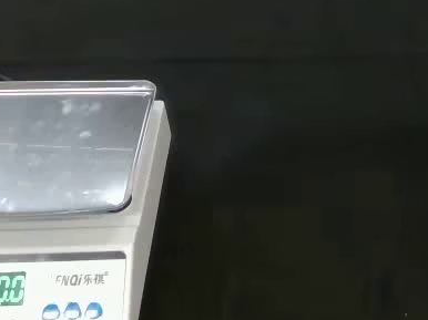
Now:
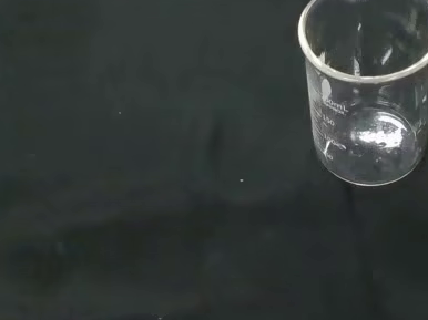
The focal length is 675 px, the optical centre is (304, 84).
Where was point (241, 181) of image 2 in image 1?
[405, 314]
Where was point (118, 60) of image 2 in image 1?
[314, 213]
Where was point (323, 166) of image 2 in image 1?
out of view
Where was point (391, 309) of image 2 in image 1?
out of view
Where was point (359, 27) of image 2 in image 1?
out of view
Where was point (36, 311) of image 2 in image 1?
out of view
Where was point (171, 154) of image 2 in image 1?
[355, 285]
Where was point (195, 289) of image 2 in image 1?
out of view
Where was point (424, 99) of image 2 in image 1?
out of view
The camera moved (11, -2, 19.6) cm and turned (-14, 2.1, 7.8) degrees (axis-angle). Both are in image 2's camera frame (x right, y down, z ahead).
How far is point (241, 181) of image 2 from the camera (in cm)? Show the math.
In image 1: (405, 314)
Lens distortion: small
Corrected for the turn = (405, 314) rotated by (14, -2.1, -7.8) degrees = (393, 128)
Parallax in x = 393 − 241 = 152 px
Pixels from centre = 393 − 304 = 89 px
Depth = (focal length × move right − pixels from centre × move ahead) ÷ parallax = (675 × 11 − 89 × 19.6) ÷ 152 = (7425 − 1744.4) ÷ 152 = 5680.6 ÷ 152 = 37.4 cm
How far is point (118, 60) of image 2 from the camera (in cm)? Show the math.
In image 1: (314, 213)
Lens distortion: small
Corrected for the turn = (314, 213) rotated by (14, -2.1, -7.8) degrees = (295, 46)
Parallax in x = 295 − 118 = 177 px
Pixels from centre = 295 − 304 = -9 px
Depth = (focal length × move right − pixels from centre × move ahead) ÷ parallax = (675 × 11 − (-9) × 19.6) ÷ 177 = (7425 − (-176.4)) ÷ 177 = 7601.4 ÷ 177 = 42.9 cm
